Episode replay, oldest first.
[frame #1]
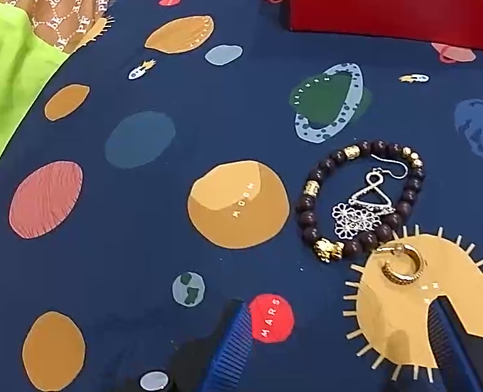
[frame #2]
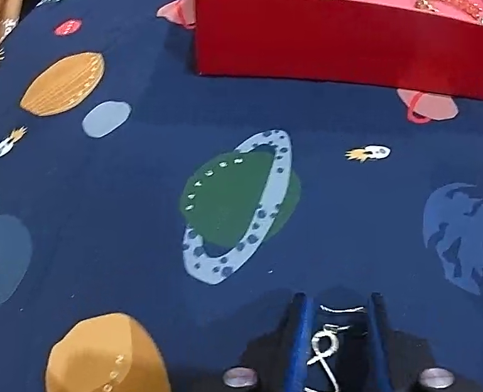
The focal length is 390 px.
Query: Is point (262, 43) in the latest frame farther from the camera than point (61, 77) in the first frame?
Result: no
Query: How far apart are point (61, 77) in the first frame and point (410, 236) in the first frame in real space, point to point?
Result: 25.7 centimetres
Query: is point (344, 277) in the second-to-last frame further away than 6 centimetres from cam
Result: yes
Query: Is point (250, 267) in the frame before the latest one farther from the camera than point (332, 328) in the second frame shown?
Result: yes
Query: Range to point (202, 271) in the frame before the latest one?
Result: 16.0 centimetres
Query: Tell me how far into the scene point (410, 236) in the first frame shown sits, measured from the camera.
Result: 15.9 centimetres
